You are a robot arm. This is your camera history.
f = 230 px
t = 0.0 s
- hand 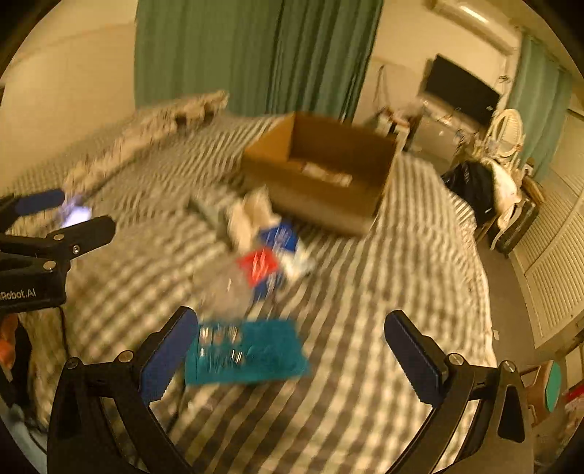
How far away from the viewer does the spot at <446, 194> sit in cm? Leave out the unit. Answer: 38.2
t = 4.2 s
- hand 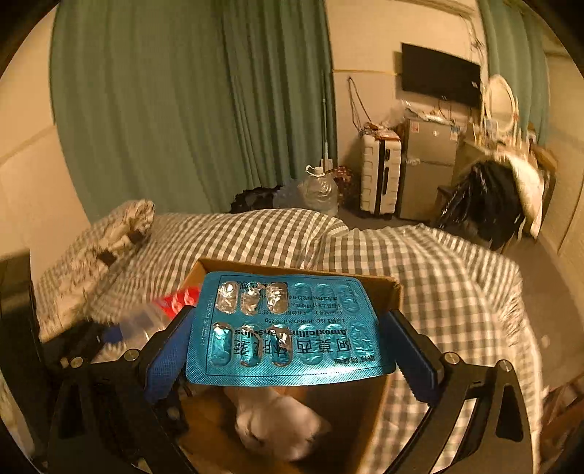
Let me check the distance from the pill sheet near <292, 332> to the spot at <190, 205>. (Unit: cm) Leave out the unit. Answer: 151.2
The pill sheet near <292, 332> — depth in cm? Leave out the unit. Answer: 10.0
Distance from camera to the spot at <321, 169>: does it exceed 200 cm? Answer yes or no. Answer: no
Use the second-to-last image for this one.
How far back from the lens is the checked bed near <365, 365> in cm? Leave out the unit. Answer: 15.2
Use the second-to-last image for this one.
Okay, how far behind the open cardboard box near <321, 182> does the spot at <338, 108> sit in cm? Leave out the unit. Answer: 162.6
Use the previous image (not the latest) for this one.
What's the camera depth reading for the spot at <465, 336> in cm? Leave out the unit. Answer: 18.6
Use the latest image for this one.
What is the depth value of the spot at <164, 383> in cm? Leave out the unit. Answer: 6.3
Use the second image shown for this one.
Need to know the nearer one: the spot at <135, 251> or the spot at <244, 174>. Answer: spot at <135, 251>
